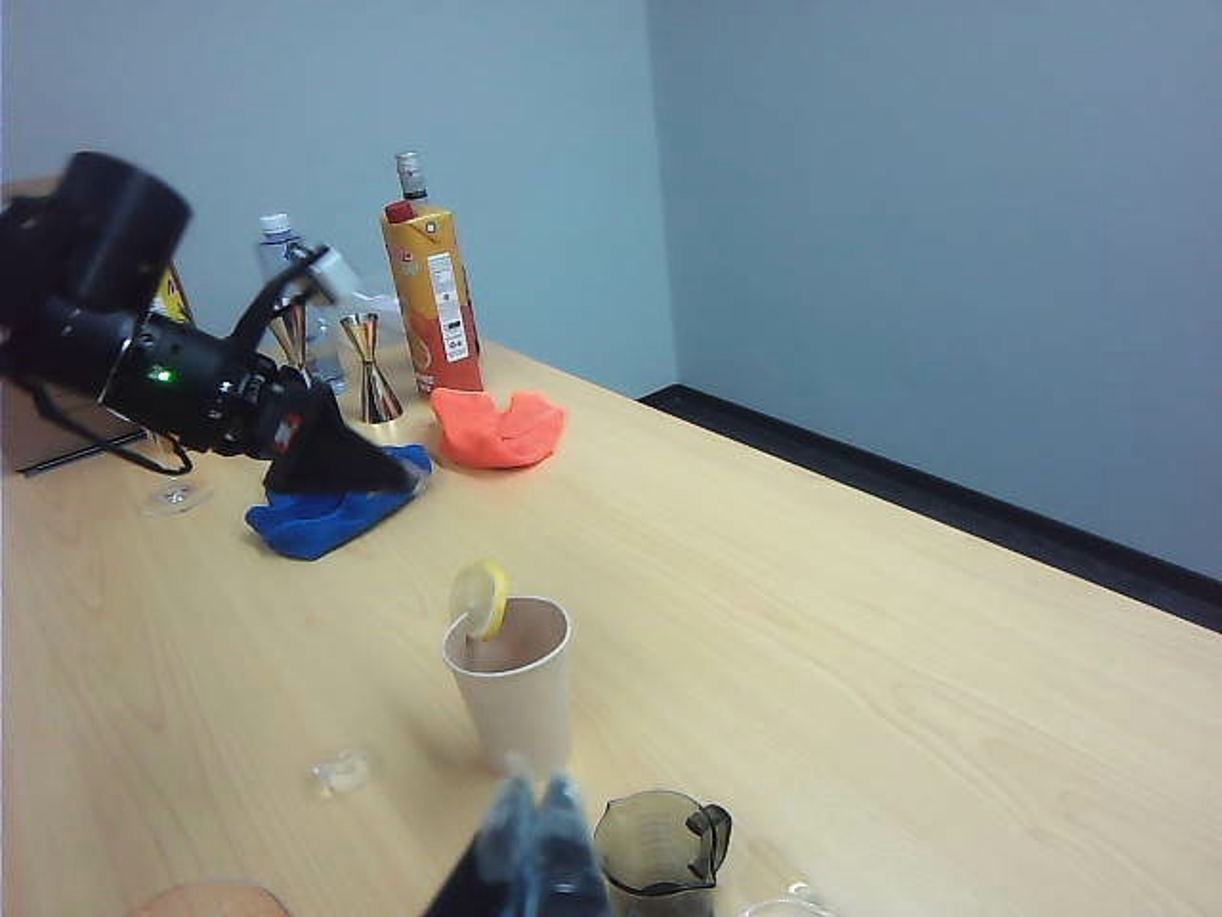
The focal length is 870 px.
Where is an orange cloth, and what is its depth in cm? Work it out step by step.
Pixel: (497, 426)
Edges: (439, 428), (563, 431)
Span in pixels = √((563 − 439)² + (431 − 428)²) = 124 px
True span ≈ 13.6 cm
Distance = focal length × true span / span in pixels = 870 × 13.6 / 124 = 95.4 cm
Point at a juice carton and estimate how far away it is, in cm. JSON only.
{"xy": [428, 297], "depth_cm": 104.0}
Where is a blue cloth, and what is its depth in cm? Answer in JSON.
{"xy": [325, 511], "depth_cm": 84.0}
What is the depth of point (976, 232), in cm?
185.2
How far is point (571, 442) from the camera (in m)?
0.95
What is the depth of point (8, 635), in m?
0.73
